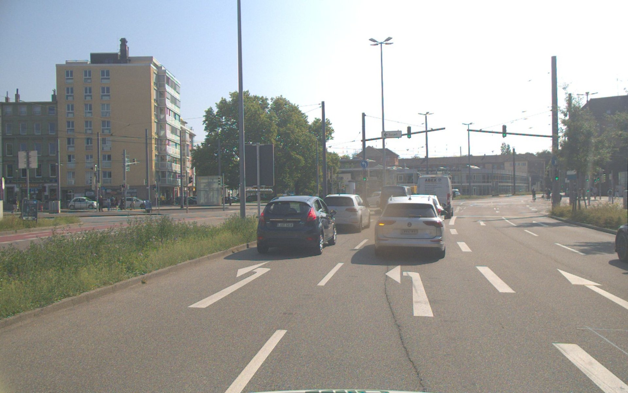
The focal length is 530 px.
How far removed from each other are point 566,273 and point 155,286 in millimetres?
7827

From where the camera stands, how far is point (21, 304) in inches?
245

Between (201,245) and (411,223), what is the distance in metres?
4.86

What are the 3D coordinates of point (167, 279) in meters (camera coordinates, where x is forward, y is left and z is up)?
(9.44, 2.71, -1.46)

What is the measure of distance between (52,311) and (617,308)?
742 centimetres

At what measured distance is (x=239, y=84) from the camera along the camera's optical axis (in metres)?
18.7

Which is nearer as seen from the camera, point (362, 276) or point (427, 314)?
point (427, 314)

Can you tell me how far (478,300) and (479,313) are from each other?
962 millimetres

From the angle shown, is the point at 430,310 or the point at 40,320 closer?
the point at 40,320

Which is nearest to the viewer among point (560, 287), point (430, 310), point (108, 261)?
point (430, 310)

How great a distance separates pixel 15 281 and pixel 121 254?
102 inches

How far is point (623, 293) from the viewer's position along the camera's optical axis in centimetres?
825

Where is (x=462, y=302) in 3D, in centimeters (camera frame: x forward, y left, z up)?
(764, -208, -150)

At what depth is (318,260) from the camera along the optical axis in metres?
12.1

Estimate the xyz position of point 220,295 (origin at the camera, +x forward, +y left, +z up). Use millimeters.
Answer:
(8005, 1489, -1479)

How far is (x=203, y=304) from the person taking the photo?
7362 mm

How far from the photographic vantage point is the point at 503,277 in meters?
9.88

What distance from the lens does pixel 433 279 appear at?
31.0 feet

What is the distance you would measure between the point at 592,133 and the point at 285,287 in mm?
26489

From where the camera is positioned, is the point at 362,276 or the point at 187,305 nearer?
the point at 187,305

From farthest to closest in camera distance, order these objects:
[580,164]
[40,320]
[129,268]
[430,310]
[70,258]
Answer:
[580,164], [129,268], [70,258], [430,310], [40,320]

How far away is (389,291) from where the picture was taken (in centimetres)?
833

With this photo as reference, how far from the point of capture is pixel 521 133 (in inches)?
1519
